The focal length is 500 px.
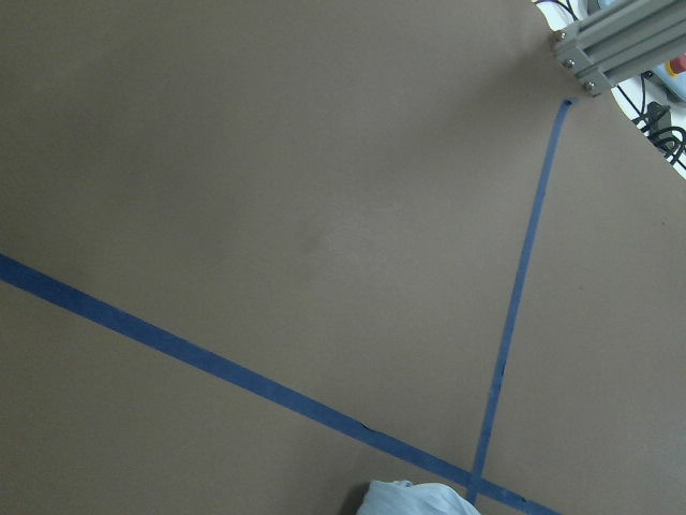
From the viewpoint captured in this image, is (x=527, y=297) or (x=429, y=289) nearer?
(x=429, y=289)

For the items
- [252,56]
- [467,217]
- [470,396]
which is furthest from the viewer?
[467,217]

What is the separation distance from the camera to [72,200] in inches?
9.24

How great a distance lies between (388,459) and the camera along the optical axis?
0.304 m

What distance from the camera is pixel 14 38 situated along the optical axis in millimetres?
232

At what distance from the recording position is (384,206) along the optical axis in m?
0.332

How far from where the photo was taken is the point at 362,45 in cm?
34.2

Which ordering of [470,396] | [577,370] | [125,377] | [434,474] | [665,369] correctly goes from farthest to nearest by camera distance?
[665,369] → [577,370] → [470,396] → [434,474] → [125,377]

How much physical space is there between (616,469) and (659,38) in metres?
0.360

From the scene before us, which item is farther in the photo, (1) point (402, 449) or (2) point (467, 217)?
(2) point (467, 217)

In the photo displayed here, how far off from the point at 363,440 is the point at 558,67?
38.0 centimetres

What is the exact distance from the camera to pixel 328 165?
313 millimetres

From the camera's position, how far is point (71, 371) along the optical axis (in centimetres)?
22.3

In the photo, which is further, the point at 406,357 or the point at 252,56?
the point at 406,357

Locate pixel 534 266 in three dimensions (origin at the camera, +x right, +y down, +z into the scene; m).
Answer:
(0.154, 0.005, 0.403)

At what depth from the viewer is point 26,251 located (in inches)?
8.72

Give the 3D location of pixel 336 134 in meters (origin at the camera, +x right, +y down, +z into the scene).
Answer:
(-0.005, -0.081, 0.320)

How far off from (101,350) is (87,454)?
4.6cm

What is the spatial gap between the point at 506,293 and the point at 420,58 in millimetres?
188

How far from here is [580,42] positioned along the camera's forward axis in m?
0.438

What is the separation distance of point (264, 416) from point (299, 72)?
207 mm

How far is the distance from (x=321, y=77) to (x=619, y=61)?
0.949 feet

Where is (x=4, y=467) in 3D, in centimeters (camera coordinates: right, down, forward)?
(-14.1, 8.6, 20.6)
